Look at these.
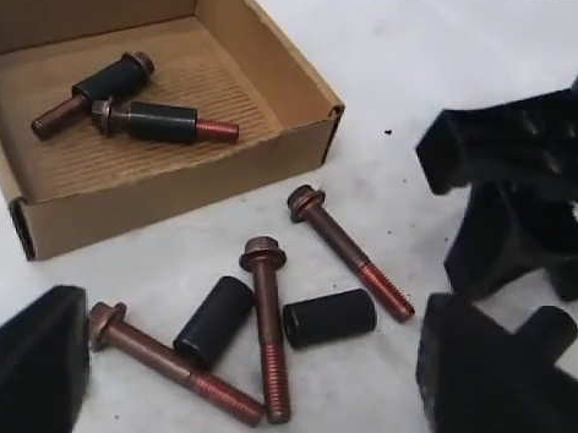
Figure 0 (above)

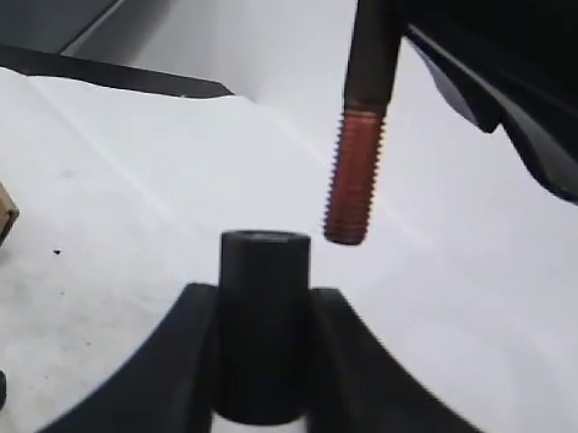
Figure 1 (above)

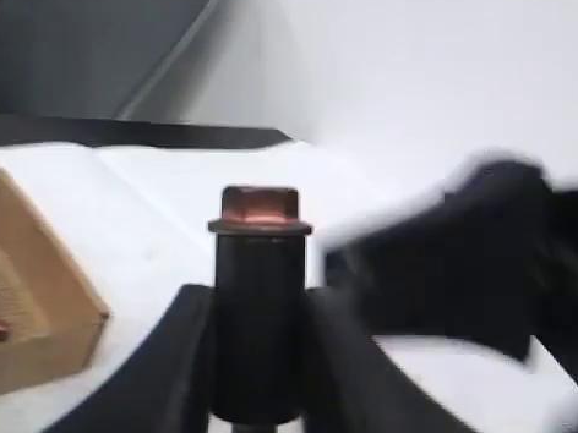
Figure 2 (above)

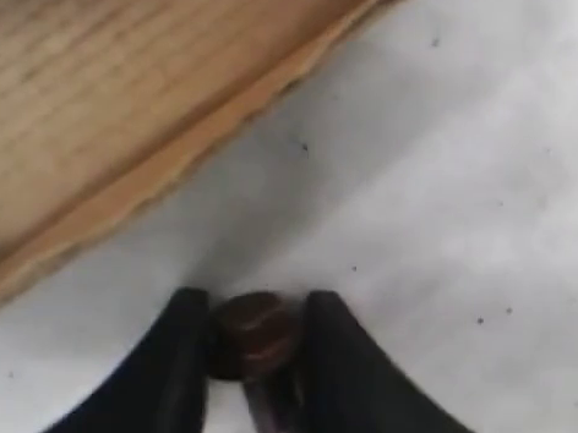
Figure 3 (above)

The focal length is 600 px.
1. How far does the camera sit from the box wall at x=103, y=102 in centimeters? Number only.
11.5
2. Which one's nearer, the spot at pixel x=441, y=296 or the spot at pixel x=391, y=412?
spot at pixel x=391, y=412
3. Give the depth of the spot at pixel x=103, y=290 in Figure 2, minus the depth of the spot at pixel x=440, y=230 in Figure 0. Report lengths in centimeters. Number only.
10.8
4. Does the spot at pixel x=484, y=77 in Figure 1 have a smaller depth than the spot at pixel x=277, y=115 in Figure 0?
yes
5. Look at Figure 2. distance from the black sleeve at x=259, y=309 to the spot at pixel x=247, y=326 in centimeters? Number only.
0.4
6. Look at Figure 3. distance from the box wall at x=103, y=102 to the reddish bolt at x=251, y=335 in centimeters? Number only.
5.3
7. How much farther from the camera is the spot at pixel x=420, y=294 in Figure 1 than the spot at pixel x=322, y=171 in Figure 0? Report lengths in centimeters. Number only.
31.2
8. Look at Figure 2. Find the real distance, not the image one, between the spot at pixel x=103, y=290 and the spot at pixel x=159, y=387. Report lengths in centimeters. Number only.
34.0
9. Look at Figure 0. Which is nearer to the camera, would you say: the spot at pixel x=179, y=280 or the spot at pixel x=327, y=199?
spot at pixel x=179, y=280
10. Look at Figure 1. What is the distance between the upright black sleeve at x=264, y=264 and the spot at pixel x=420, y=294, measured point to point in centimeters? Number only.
53.5
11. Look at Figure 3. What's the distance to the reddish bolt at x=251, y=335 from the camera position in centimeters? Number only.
11.1
